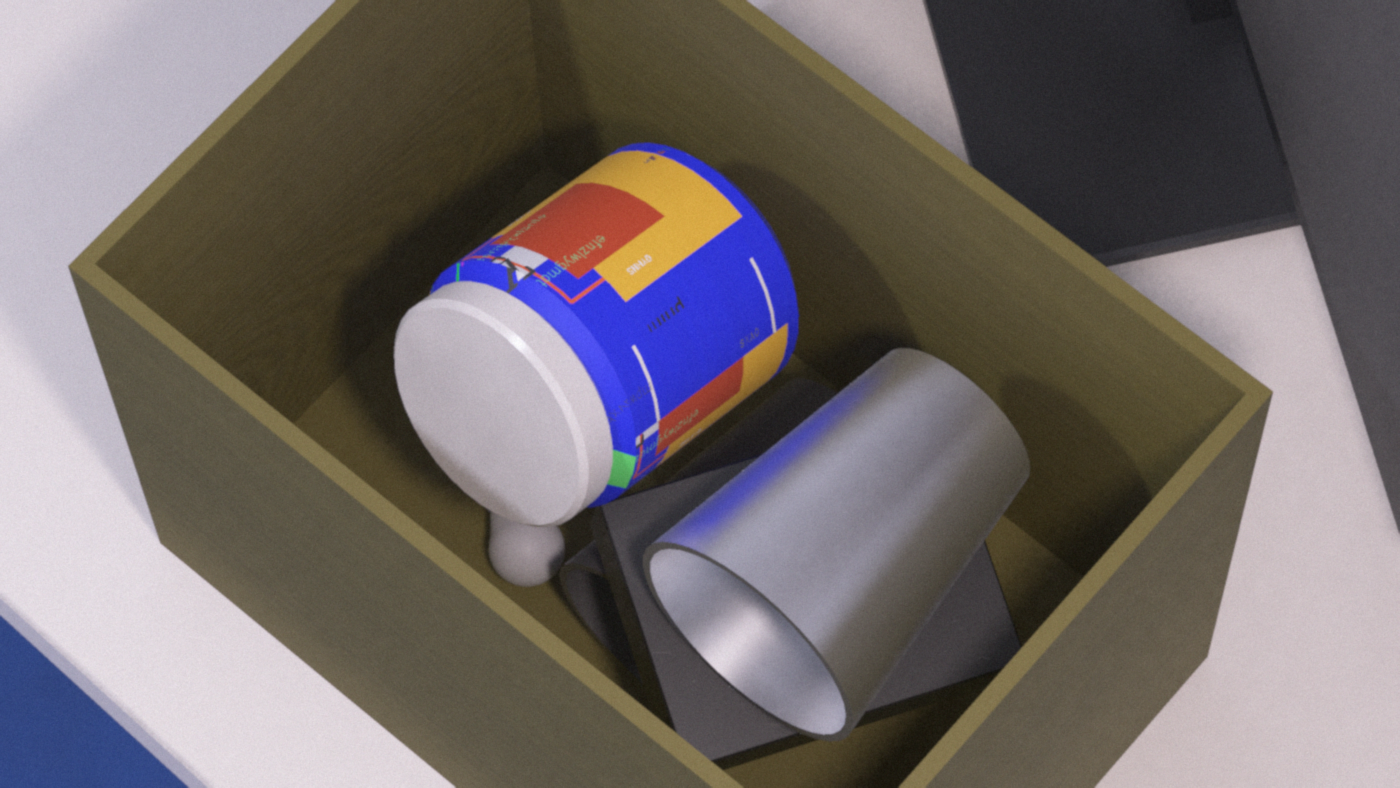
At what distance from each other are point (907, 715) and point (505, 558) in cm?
14.5

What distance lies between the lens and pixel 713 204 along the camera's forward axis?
139.5cm

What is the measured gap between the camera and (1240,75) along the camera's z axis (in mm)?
1598

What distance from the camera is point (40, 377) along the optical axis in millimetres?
1568

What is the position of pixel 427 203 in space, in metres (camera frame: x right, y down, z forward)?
(-0.093, -0.065, 1.528)

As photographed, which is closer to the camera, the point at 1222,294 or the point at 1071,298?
the point at 1071,298

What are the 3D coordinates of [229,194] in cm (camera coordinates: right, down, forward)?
(-14.6, -6.2, 139.0)

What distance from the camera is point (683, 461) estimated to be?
1548 mm

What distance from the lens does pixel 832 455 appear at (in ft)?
4.418

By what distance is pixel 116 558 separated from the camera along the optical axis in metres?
1.540

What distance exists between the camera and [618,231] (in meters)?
1.380

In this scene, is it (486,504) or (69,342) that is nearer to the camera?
(486,504)

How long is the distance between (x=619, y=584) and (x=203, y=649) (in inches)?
7.37

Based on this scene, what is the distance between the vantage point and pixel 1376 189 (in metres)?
1.343

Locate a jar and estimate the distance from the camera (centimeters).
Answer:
[597, 335], 135.6 centimeters

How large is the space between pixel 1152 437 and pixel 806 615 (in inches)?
5.61

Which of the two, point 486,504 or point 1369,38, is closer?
point 1369,38

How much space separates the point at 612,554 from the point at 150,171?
29.0cm
